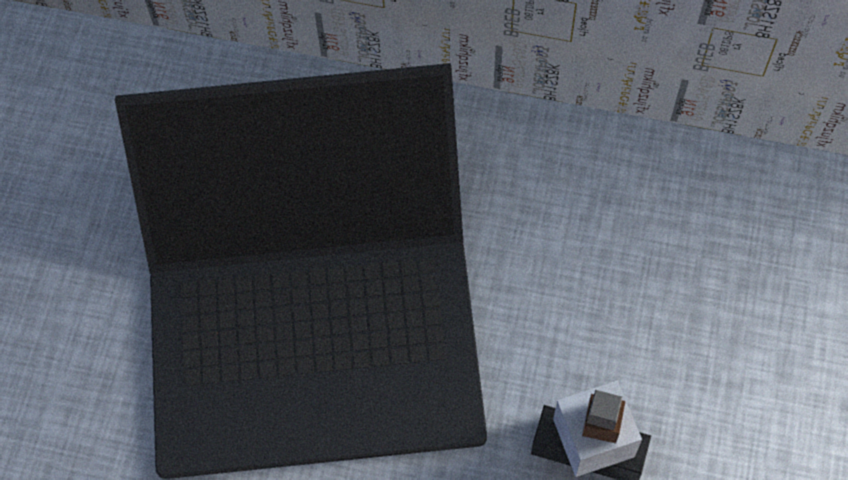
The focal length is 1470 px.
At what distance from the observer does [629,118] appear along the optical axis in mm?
1601

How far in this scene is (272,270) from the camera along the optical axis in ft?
4.996

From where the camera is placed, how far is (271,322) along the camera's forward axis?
1498mm

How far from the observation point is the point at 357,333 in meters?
1.493

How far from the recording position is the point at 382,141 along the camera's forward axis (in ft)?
4.803

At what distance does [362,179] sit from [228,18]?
396 mm

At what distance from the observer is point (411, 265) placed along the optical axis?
1521mm

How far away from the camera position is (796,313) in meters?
1.506

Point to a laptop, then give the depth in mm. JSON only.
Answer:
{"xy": [304, 270], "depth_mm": 1522}

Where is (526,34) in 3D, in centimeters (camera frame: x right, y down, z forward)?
(11.6, -23.2, 166.0)

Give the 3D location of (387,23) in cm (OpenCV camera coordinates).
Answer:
(-4.2, -25.1, 170.4)

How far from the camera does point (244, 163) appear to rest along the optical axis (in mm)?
1465

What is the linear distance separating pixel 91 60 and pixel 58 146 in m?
0.111

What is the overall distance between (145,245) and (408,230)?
0.270 meters

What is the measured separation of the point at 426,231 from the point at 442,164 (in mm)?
80
